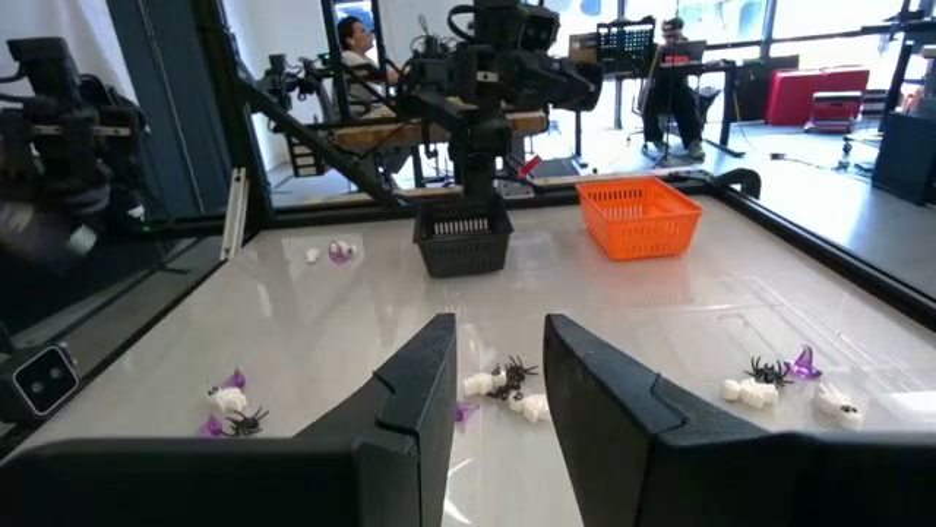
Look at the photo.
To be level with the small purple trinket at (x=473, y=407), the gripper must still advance 19.2 centimeters.
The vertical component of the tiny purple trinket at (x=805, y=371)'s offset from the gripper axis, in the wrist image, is 14.3 centimeters down.
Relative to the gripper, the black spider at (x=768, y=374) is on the right.
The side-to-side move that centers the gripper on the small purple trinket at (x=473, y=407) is 0.6 centimeters to the left.
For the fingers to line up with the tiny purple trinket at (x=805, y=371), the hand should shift 24.1 centimeters to the right.
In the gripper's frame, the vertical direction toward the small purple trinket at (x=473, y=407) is down.
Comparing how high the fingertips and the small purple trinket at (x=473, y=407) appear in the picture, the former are higher.
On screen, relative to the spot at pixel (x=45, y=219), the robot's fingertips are lower.
